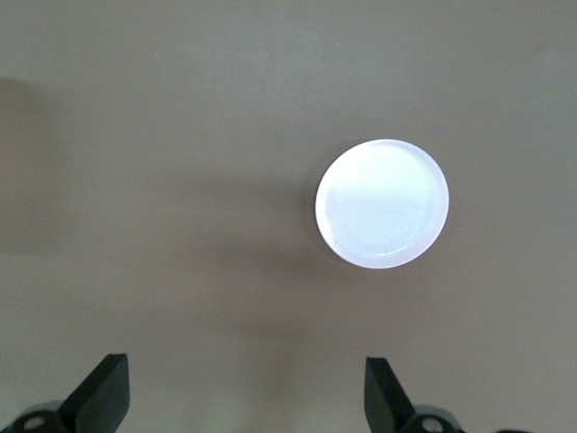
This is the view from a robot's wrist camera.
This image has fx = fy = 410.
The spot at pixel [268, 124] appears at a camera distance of 563mm.
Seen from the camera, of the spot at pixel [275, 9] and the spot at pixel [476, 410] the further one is the spot at pixel [476, 410].
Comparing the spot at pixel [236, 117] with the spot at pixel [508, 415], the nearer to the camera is the spot at pixel [236, 117].
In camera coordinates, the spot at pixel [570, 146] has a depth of 567mm.
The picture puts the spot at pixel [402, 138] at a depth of 566mm.
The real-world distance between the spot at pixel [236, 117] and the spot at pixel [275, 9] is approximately 148mm.
